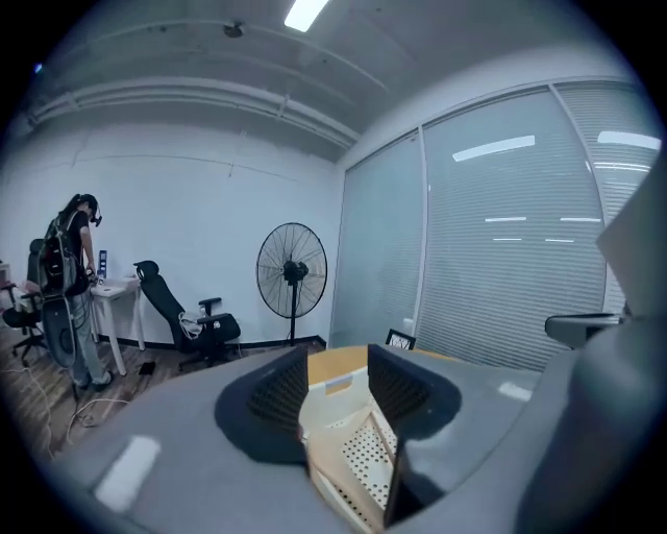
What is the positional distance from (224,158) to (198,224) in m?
0.788

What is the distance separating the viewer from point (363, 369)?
1.122 ft

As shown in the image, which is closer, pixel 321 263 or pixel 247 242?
pixel 321 263

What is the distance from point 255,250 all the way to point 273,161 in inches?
42.87

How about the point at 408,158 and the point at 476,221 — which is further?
the point at 408,158

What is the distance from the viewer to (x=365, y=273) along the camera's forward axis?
1.469m

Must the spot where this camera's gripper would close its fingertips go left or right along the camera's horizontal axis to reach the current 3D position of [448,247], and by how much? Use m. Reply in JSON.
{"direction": "right", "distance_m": 0.699}

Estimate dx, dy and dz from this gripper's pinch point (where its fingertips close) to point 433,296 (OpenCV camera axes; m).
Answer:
(0.631, 0.131, 0.823)

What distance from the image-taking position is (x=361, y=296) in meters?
1.496

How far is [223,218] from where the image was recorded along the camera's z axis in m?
1.384

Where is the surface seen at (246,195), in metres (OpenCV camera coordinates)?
(-0.964, -0.792, 1.482)

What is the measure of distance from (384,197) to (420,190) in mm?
359

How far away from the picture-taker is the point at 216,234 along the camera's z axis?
136.2 cm

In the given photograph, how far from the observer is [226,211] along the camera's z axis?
139.5 cm

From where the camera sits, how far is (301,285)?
1310 millimetres

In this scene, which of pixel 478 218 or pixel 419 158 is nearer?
pixel 478 218

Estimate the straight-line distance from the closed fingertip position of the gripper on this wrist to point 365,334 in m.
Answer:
1.445

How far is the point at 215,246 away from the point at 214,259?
5.03 inches

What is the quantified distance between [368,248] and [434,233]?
621 millimetres

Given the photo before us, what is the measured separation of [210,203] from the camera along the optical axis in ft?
4.251

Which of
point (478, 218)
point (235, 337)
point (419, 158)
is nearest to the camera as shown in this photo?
point (478, 218)

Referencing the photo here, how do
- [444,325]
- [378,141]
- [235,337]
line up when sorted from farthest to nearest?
[378,141] → [235,337] → [444,325]

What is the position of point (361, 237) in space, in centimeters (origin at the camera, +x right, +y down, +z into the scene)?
(25.3, -31.4, 154.2)

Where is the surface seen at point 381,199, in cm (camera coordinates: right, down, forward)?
(41.8, -62.5, 133.0)

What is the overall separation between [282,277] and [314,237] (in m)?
0.426

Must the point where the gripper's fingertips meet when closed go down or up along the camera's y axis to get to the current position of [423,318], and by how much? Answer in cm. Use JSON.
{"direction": "down", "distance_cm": 28.9}

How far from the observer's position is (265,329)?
65.41 inches
